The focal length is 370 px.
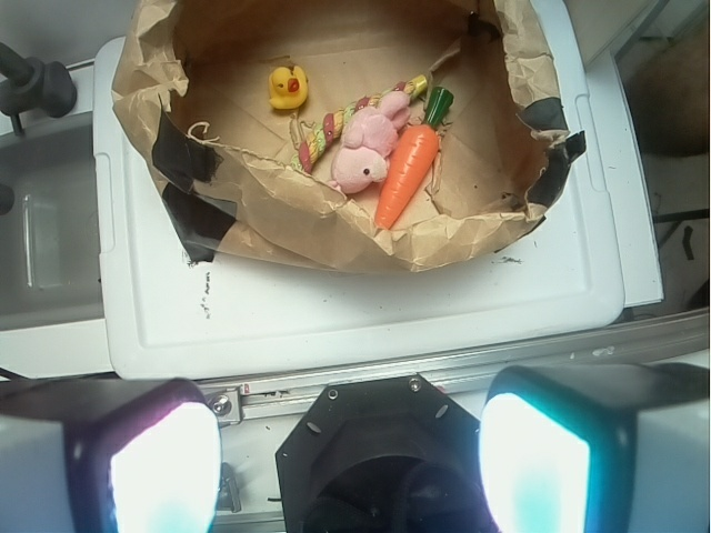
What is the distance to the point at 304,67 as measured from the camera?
11.64 inches

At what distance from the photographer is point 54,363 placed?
0.959ft

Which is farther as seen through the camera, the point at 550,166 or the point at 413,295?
the point at 413,295

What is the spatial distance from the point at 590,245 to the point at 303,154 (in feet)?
0.77

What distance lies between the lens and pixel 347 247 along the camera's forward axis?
0.18 meters

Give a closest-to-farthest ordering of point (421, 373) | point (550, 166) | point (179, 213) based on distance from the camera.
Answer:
point (550, 166), point (179, 213), point (421, 373)

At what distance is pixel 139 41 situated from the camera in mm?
185

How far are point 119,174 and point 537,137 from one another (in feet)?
1.00

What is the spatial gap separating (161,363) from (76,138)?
215 millimetres

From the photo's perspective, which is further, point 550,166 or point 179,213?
point 179,213

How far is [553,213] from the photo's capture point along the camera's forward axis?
0.28 metres

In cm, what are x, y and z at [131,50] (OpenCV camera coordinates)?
(-11.2, -12.0, 18.7)

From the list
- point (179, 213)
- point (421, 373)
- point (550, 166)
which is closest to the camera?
point (550, 166)

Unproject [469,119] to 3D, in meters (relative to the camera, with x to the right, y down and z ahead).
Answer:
(0.105, -0.122, 0.287)

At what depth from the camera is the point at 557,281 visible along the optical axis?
0.913ft

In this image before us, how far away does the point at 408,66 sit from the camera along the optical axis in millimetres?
293

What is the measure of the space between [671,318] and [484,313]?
0.16m

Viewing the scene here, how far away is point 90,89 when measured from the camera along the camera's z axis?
309 mm

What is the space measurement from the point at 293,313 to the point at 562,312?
0.683ft

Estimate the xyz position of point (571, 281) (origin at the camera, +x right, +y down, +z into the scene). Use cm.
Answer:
(18.2, 0.8, 27.8)

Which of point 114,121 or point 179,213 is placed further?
point 114,121

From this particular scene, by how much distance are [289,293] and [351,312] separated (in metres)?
0.05

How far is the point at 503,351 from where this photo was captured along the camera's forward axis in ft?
0.91
